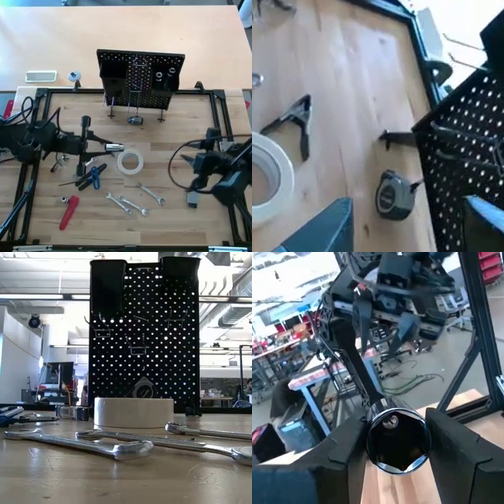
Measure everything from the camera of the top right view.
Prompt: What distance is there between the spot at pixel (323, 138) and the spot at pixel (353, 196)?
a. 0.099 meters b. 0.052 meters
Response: a

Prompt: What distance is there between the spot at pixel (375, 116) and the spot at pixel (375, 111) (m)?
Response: 0.010 meters

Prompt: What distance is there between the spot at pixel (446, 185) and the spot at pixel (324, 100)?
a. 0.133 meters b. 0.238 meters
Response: b

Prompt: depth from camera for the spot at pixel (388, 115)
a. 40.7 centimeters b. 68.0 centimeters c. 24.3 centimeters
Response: b

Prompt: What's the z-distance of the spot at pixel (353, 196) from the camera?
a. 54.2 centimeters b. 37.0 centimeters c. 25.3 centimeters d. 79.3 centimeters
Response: a

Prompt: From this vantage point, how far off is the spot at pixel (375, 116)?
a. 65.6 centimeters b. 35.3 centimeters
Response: a

